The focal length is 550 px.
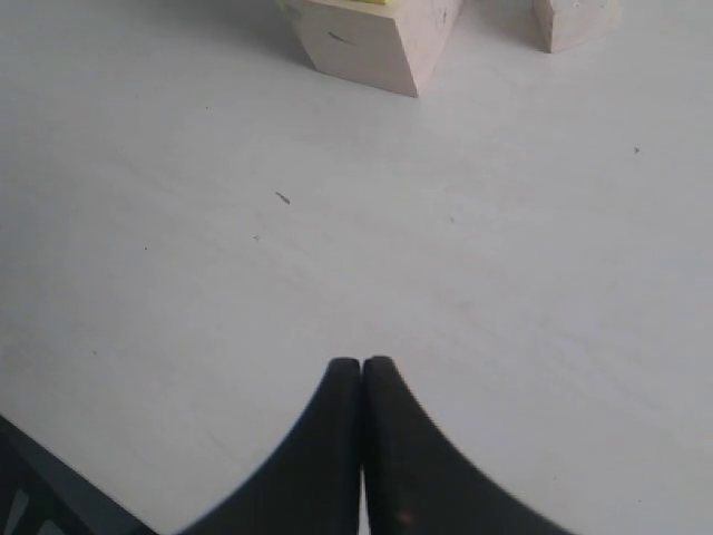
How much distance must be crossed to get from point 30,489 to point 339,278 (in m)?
0.37

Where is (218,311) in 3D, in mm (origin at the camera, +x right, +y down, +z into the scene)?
(-89, 43, 362)

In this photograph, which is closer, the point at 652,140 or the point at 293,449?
the point at 293,449

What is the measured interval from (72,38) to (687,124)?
0.48 metres

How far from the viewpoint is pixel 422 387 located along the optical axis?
1.019ft

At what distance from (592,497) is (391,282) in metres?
0.15

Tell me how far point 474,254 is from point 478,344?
5.3 cm

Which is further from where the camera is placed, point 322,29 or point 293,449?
point 322,29

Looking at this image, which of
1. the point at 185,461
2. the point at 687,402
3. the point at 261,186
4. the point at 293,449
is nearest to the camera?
the point at 293,449

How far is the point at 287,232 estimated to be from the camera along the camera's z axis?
0.36 metres

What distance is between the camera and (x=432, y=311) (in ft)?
1.05

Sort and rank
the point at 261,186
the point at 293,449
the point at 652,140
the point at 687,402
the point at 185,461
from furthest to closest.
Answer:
the point at 261,186 → the point at 185,461 → the point at 652,140 → the point at 687,402 → the point at 293,449

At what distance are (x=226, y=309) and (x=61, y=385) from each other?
0.429 feet

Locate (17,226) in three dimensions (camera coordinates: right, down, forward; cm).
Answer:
(-26.5, -1.5, 43.6)

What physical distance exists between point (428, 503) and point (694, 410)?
261 mm

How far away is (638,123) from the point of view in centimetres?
31.7

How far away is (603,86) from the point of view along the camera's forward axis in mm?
330

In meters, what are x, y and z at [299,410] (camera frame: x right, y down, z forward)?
(-0.033, 0.098, 0.328)

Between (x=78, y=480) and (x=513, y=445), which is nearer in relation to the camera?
(x=513, y=445)

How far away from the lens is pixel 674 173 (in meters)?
0.30

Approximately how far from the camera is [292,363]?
33.7 centimetres

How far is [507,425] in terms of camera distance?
292 millimetres

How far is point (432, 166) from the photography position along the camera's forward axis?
1.139ft
